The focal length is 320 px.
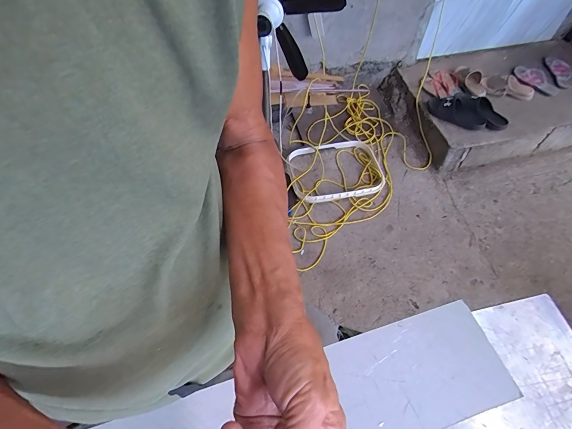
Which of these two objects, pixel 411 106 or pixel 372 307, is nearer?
pixel 372 307

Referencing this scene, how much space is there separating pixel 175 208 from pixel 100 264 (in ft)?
0.23

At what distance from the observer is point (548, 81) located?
1711mm

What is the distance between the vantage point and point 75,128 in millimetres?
171

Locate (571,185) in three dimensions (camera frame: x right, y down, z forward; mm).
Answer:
(1413, -143, 1590)

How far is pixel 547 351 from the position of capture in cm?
45.8

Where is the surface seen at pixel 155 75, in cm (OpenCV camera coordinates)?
(-8.1, -8.6, 19.8)

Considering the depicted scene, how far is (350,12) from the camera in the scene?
145.3cm

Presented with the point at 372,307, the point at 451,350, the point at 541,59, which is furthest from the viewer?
the point at 541,59

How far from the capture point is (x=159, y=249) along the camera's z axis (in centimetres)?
26.0

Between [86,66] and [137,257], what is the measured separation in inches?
5.88

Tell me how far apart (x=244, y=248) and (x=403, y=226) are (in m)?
1.29

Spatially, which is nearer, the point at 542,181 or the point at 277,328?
the point at 277,328

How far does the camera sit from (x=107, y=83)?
6.76 inches

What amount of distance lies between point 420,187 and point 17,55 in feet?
5.29

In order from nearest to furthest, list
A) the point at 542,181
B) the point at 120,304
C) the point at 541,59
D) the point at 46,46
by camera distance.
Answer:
the point at 46,46, the point at 120,304, the point at 542,181, the point at 541,59

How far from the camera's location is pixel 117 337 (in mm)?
253

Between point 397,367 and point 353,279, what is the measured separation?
890mm

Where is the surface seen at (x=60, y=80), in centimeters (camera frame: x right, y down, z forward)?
(-11.0, -6.6, 15.6)

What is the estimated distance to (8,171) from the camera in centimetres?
16.1

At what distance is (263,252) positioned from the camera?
27.7 centimetres

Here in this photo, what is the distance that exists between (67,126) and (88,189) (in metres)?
0.04
